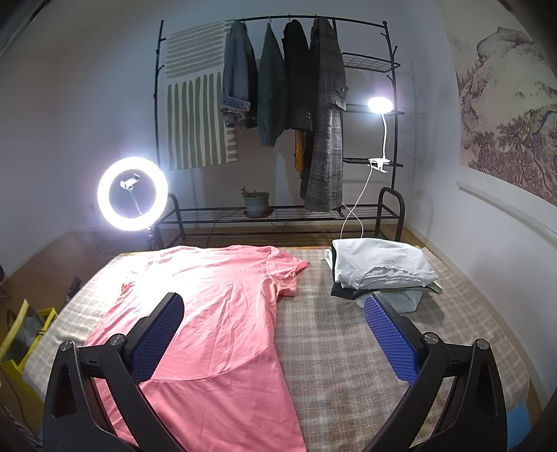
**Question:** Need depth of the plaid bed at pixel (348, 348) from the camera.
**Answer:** Approximately 319 millimeters

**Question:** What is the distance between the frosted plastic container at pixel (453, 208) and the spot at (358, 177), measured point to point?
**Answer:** Not visible

